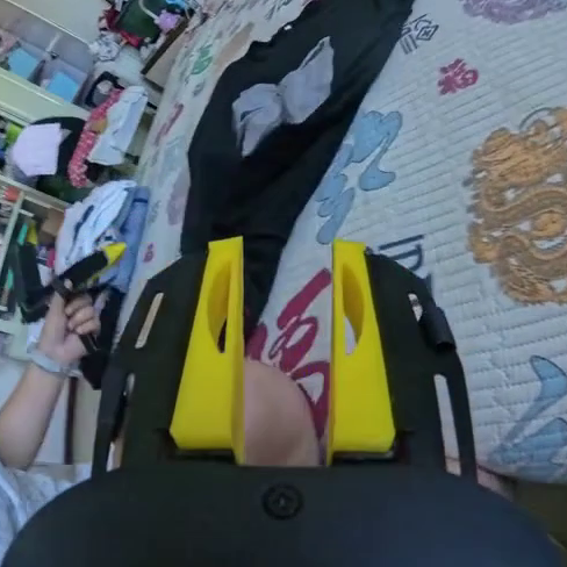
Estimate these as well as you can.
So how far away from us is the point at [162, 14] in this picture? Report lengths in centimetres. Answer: It's 122 cm away.
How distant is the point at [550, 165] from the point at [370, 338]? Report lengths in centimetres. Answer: Approximately 20 cm.
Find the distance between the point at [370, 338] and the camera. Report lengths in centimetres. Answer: 8 cm from the camera.
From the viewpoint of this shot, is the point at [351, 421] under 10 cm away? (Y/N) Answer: Y.
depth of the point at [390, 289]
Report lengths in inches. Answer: Its depth is about 4 in.
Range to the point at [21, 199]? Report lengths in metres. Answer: Approximately 1.60 m.
